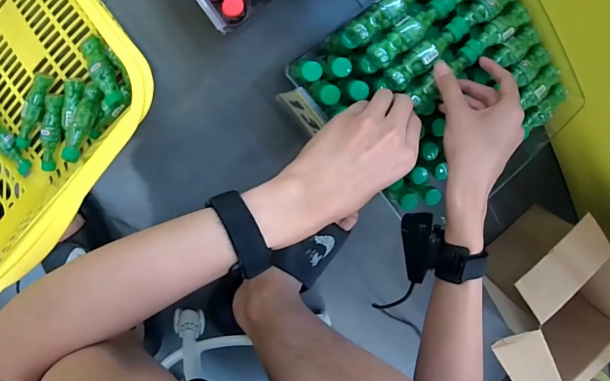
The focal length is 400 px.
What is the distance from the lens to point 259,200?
290mm

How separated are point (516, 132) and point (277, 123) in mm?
291

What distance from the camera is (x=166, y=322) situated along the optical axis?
0.555 m

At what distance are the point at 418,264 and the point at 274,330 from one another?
0.531 feet

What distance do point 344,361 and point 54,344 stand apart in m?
0.208

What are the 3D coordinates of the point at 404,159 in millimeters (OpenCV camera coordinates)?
(83, -26, 326)

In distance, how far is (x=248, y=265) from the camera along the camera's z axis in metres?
0.279

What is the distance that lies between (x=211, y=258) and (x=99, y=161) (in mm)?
104

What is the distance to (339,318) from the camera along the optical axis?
1.972 ft

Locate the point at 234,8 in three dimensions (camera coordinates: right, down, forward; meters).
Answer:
(-0.070, -0.177, 0.355)

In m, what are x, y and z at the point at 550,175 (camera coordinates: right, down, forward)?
(0.434, -0.030, 0.607)

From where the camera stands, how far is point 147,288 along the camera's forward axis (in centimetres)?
24.7

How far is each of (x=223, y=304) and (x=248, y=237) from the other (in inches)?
11.74

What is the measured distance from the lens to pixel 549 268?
0.440m

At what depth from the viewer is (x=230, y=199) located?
29.0 cm

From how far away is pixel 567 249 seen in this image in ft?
1.426

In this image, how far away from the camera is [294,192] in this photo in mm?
297
